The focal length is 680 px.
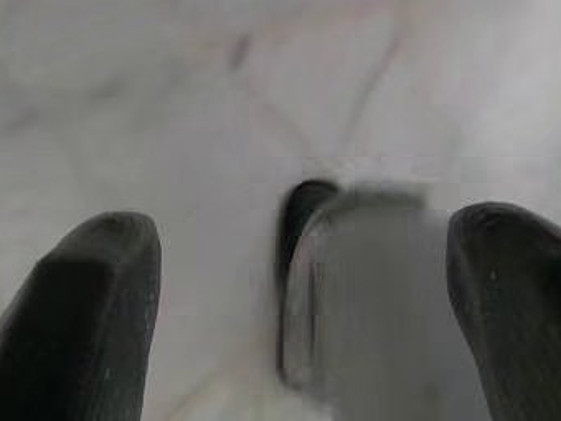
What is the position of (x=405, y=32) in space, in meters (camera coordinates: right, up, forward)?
(0.120, 0.171, 0.640)

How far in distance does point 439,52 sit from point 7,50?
41.6 cm

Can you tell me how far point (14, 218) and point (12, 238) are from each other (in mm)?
20

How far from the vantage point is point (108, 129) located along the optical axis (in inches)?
25.04

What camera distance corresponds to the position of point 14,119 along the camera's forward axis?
634mm

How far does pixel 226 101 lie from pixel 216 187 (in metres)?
0.08

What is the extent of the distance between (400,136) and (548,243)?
0.57 meters

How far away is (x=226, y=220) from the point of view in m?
0.65

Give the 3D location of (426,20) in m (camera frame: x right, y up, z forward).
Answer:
(0.140, 0.183, 0.640)

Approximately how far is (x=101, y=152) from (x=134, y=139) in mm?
35

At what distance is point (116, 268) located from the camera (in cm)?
7.5

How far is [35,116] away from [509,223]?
610 mm

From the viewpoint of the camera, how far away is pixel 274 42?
63.5cm

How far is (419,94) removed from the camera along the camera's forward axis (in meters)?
0.65

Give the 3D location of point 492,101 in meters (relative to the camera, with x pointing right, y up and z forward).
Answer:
(0.204, 0.105, 0.648)

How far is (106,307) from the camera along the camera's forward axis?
2.74 inches

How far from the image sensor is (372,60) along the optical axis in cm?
64.1

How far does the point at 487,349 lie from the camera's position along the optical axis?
3.58 inches
